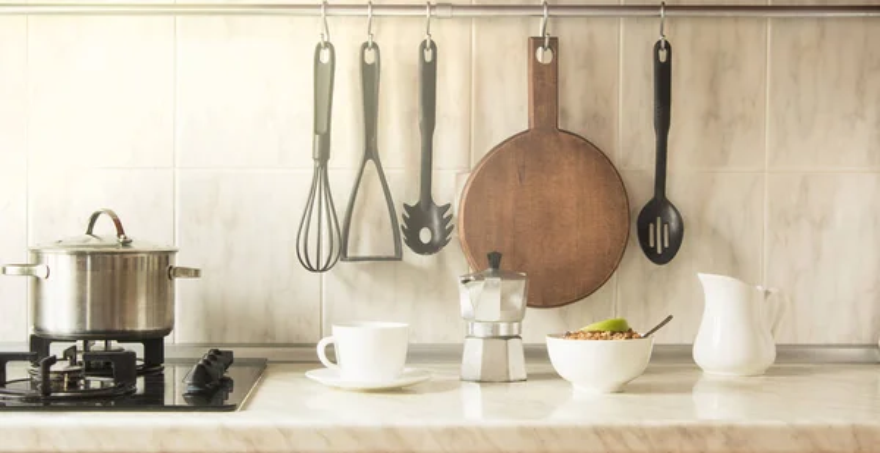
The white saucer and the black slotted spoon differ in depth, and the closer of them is the white saucer.
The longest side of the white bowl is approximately 0.12 m.
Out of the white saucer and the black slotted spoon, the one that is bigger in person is the black slotted spoon.
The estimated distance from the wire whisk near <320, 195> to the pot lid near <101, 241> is 0.32 m.
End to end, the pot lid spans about 0.18 m.
